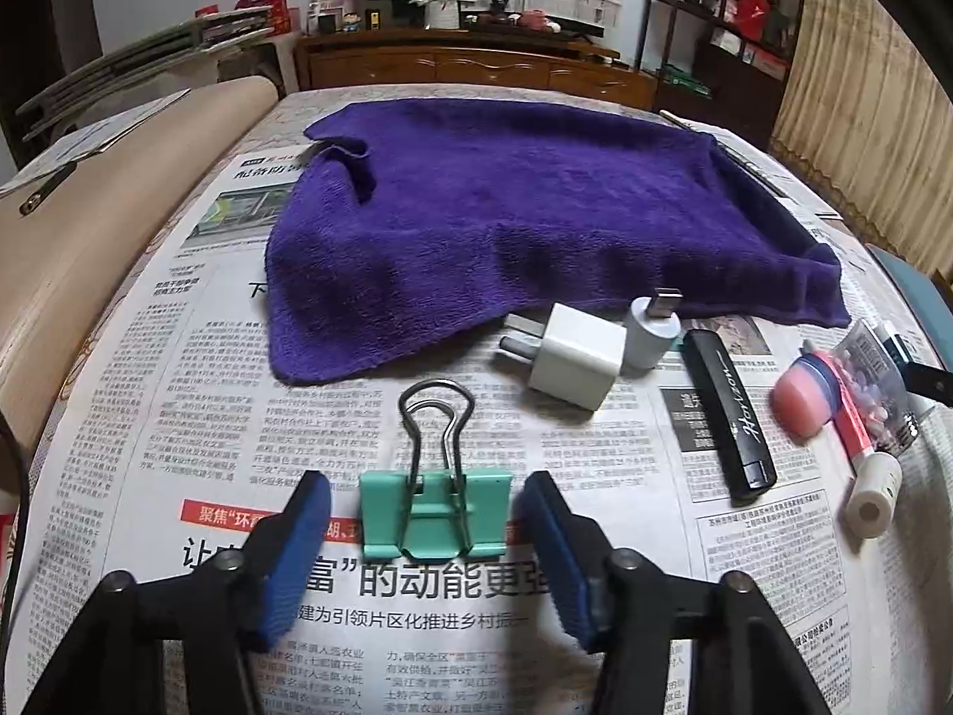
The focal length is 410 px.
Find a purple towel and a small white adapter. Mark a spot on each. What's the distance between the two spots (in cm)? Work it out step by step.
Purple towel: pixel (449, 233), depth ≈ 14.3 cm
Small white adapter: pixel (574, 359), depth ≈ 12.7 cm
Difference in the image plane ≈ 6.1 cm
Depth difference = 14.3 - 12.7 = 1.6 cm
Total distance = √(difference in the image plane² + depth difference²) = √(6.1² + 1.6²) = 6.3 cm
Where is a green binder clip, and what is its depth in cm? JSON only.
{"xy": [449, 512], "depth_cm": 10.8}
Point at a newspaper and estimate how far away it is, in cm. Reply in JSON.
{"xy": [405, 668], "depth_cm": 9.3}
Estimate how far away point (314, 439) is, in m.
0.136
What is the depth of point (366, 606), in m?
0.104
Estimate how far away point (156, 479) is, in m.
0.124
